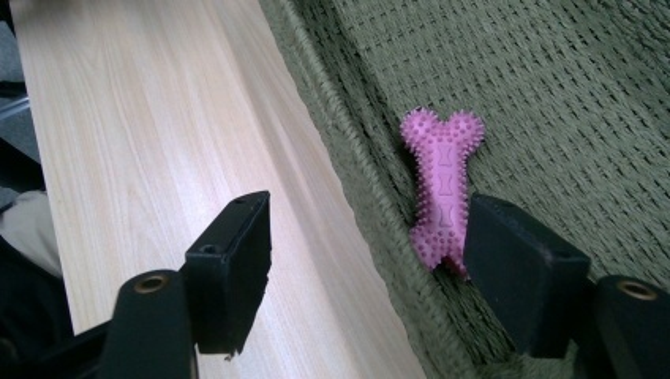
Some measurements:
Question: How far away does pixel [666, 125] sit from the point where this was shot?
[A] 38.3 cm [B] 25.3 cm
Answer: [B] 25.3 cm

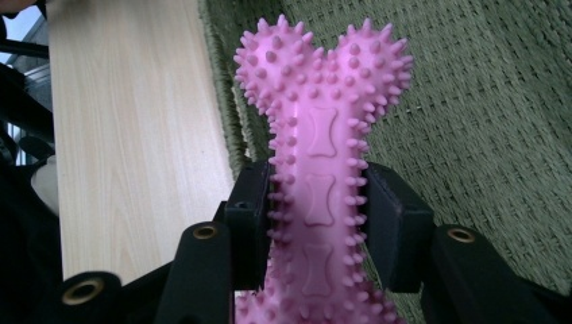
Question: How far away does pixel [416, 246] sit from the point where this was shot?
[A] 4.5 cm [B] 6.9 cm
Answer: [B] 6.9 cm

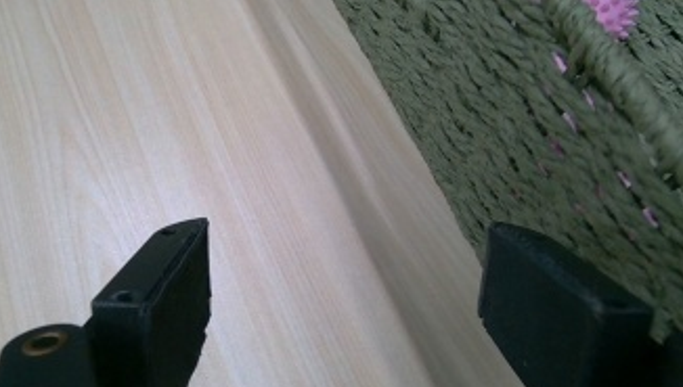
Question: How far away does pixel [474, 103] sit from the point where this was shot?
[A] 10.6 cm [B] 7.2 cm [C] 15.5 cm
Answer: [C] 15.5 cm

